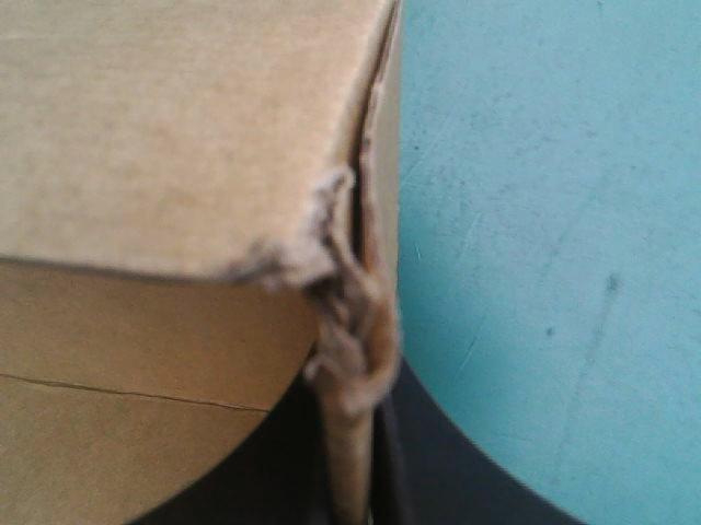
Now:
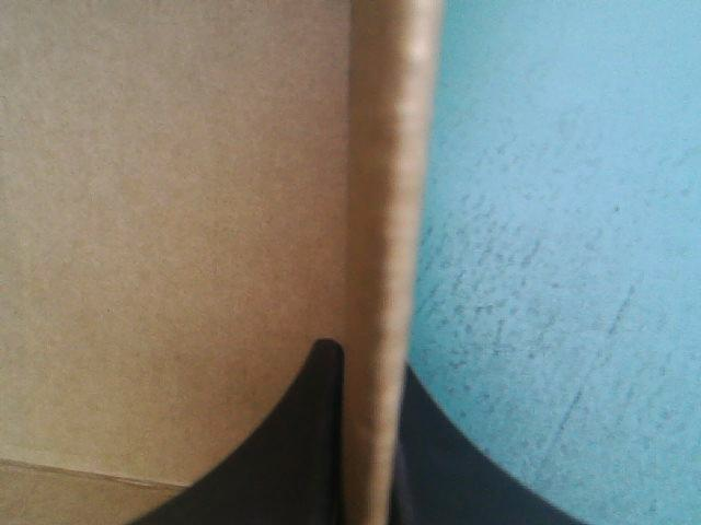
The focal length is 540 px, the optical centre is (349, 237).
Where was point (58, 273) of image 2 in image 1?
out of view
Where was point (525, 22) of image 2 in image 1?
out of view
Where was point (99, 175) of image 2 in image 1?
out of view
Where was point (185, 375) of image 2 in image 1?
out of view
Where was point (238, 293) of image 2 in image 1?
out of view
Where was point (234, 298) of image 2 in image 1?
out of view
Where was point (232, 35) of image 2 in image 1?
out of view
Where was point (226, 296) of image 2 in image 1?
out of view
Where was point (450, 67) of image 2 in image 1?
out of view
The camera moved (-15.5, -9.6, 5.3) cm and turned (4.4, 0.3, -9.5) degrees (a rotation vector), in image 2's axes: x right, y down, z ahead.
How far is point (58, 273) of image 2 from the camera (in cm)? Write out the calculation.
Match in image 1: out of view, so can't triangulate
Estimated depth ≈ 15.5 cm
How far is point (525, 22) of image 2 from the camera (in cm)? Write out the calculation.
Match in image 1: out of view, so can't triangulate
Estimated depth ≈ 28.7 cm
